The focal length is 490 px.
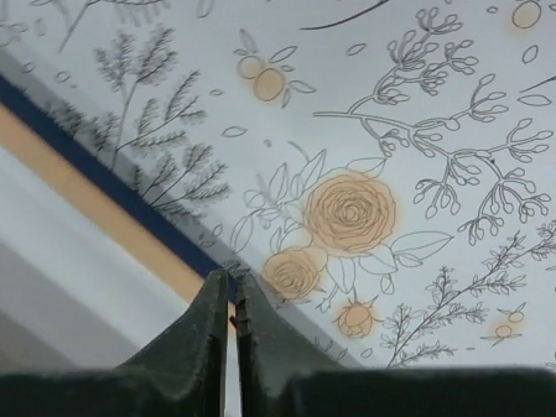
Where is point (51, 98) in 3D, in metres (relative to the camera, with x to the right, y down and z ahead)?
(-0.099, -0.048, 0.204)

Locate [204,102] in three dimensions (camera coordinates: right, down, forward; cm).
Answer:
(-3.1, -4.4, 20.1)

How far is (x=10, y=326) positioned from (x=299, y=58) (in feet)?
0.69

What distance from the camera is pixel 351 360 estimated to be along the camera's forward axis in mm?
246

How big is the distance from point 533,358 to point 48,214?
24.2 centimetres

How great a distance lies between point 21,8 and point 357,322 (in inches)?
7.97

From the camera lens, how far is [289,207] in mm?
216

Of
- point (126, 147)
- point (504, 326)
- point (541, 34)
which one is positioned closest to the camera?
point (541, 34)

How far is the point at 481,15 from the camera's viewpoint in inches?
7.18

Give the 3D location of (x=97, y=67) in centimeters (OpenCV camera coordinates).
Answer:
(-7.5, -5.9, 19.8)

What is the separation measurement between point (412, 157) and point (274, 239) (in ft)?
0.23

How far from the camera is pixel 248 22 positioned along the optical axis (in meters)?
0.19

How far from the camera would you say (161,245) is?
0.21 metres

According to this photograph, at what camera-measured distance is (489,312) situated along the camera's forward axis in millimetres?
229

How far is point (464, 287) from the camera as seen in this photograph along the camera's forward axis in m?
0.23

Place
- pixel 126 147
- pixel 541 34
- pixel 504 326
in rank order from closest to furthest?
pixel 541 34 < pixel 126 147 < pixel 504 326

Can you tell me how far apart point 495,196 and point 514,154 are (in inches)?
0.72

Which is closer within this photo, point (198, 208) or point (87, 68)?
point (87, 68)

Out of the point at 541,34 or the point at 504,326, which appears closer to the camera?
the point at 541,34

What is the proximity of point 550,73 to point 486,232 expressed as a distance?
66 millimetres

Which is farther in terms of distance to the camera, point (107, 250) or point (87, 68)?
point (107, 250)

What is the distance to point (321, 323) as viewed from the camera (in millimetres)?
239

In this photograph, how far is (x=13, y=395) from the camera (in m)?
0.03
